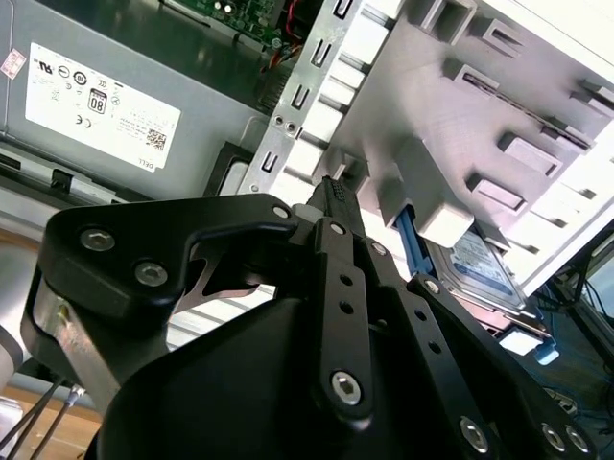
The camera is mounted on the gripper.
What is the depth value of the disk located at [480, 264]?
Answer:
It's 321 mm away.
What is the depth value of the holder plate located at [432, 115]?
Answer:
It's 346 mm away.
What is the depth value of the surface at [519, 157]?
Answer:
It's 352 mm away.
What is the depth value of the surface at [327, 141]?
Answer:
It's 369 mm away.
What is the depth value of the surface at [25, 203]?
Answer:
It's 218 mm away.
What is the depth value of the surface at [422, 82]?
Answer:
It's 331 mm away.
